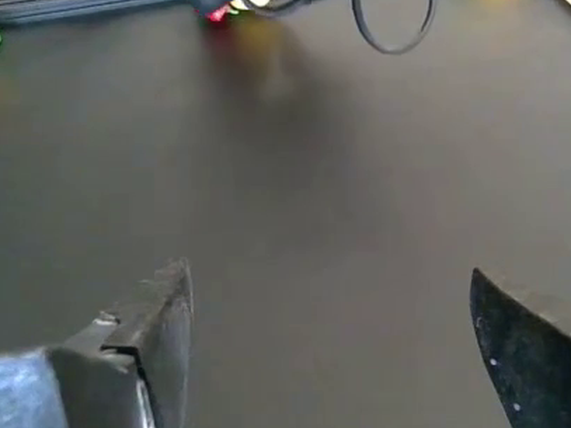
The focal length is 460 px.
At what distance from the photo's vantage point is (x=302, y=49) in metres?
0.46

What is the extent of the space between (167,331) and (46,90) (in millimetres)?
442

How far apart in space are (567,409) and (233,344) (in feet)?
0.75

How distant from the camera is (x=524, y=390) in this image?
0.263 ft

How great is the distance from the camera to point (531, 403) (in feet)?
0.26

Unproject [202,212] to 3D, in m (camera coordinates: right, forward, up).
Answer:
(-0.061, 0.343, 0.001)

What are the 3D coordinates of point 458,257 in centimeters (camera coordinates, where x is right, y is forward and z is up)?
(11.6, 30.1, -2.9)

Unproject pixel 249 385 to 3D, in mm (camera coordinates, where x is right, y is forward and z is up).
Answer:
(-21, 262, -98)

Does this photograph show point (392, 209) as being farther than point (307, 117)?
No

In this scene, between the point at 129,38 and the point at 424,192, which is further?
the point at 129,38

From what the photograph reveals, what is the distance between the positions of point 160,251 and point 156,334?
0.26 meters

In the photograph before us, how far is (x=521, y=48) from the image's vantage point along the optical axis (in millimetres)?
435

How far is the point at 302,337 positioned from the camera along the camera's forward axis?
277 mm

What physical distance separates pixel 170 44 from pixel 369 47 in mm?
206

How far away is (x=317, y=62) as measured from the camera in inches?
17.48

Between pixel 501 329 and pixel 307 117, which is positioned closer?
pixel 501 329

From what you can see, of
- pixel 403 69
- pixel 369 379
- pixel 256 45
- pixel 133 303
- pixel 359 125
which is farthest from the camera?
pixel 256 45

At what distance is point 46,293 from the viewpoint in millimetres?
311

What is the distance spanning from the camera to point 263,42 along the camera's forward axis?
471 millimetres

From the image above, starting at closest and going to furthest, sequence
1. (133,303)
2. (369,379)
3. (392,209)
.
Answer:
(133,303)
(369,379)
(392,209)

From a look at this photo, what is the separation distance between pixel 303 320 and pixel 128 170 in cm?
19.4

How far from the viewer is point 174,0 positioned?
1.761ft

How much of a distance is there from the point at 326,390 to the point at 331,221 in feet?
0.39
